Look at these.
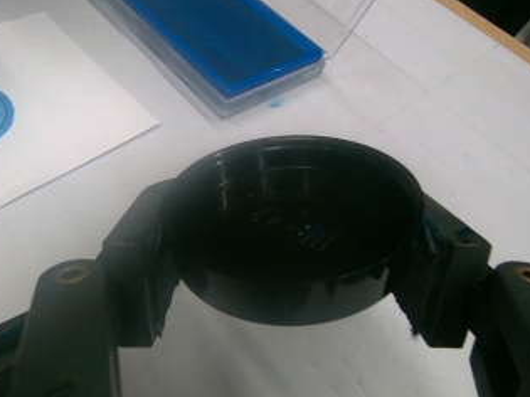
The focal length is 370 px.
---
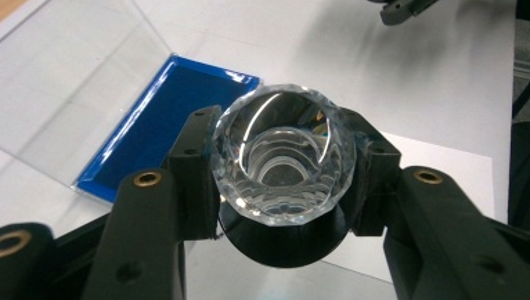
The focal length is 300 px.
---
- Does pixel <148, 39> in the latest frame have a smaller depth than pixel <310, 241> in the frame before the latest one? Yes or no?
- No
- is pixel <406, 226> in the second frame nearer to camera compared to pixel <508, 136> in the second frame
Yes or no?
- Yes
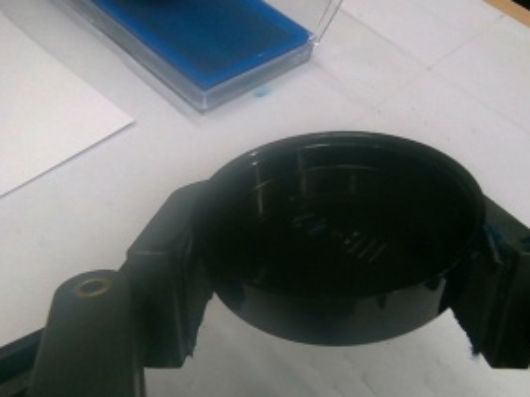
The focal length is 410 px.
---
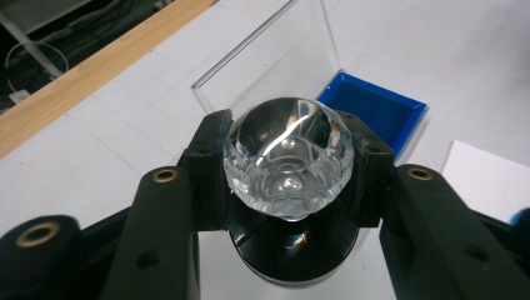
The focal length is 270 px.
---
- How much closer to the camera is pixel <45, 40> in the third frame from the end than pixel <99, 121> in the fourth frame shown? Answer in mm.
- 89 mm
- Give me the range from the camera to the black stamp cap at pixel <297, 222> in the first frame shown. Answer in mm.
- About 87 mm
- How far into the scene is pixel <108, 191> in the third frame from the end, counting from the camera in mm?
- About 198 mm
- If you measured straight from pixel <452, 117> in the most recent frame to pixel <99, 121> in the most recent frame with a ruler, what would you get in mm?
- About 342 mm
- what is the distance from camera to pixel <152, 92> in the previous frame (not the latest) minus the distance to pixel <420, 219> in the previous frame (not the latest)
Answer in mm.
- About 113 mm
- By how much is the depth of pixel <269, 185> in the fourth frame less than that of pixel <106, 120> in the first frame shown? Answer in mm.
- 89 mm
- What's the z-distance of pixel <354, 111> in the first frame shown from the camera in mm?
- About 233 mm
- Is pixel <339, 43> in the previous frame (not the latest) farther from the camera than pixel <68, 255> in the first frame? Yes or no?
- Yes
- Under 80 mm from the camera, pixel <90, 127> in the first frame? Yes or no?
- No
